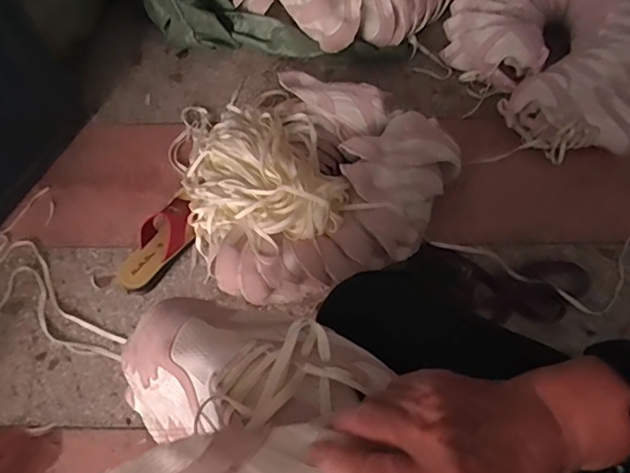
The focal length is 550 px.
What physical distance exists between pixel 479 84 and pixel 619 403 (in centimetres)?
104.7

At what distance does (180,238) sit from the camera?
0.980 metres

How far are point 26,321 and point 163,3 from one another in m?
0.747

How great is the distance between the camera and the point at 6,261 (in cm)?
103.5

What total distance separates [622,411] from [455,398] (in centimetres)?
8.4

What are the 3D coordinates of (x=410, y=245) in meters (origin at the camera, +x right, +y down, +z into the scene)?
(0.154, 0.014, 0.882)

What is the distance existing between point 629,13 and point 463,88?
41.1 cm

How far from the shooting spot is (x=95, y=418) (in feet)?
2.864

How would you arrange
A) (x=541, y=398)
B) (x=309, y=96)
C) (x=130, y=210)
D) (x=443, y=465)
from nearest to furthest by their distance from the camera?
(x=443, y=465), (x=541, y=398), (x=309, y=96), (x=130, y=210)

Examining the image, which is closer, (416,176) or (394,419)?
(394,419)

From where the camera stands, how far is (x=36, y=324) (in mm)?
962

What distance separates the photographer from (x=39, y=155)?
1074mm

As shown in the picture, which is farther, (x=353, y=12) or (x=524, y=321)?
(x=353, y=12)

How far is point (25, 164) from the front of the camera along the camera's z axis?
1.053 meters

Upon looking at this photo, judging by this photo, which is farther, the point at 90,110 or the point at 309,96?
the point at 90,110

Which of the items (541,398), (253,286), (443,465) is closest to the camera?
(443,465)

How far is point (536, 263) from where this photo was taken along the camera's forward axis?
967mm

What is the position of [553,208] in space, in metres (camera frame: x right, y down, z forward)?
(0.483, -0.057, 1.106)

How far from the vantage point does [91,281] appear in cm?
100.3

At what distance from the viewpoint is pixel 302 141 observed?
95.7 centimetres

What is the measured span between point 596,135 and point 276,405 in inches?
36.02

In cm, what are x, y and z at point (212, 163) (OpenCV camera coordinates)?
(-18.9, -13.5, 100.4)

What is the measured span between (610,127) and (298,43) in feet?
2.220
